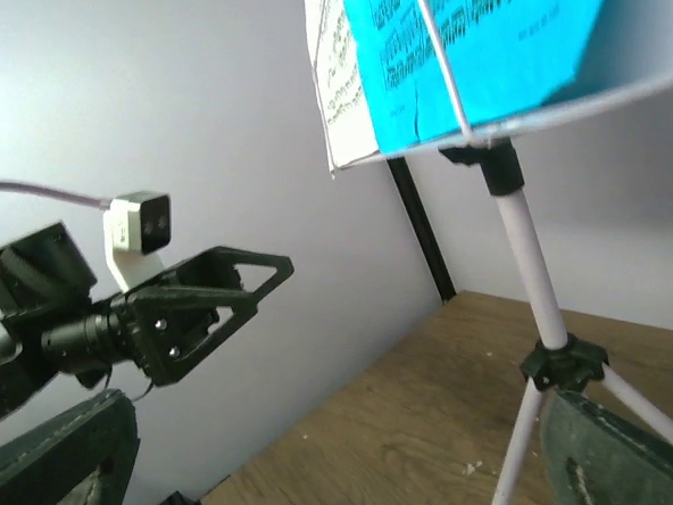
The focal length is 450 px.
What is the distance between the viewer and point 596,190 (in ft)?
2.177

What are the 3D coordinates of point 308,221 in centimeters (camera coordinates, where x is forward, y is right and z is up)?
(92.2, -5.8, 6.5)

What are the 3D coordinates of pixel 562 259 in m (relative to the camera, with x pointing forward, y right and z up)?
(0.782, 0.399, -0.013)

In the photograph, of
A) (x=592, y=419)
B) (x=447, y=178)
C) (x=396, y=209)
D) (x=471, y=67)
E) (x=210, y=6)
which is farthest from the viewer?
(x=396, y=209)

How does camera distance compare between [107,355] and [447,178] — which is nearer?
[107,355]

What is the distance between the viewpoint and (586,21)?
0.363 ft

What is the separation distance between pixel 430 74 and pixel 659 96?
480mm

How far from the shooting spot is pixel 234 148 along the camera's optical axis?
2.736 ft

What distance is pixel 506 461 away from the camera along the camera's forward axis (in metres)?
0.373

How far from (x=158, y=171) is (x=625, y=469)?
807 millimetres

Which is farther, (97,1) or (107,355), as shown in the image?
(97,1)

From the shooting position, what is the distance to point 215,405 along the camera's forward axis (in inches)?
33.57

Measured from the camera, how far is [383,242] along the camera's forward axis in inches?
40.09

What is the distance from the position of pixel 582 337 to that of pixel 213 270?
0.646 meters

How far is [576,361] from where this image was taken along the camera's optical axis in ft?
1.113

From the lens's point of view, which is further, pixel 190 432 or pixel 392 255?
pixel 392 255

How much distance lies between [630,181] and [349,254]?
53.4 cm

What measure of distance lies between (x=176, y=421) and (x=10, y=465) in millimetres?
848

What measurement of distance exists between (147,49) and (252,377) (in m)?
0.628

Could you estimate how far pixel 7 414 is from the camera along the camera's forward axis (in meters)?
0.369

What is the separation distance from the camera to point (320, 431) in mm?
809

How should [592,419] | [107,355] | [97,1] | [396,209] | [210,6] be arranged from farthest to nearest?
[396,209] → [210,6] → [97,1] → [107,355] → [592,419]

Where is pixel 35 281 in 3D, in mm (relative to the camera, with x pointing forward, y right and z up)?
(332, -229, -22)
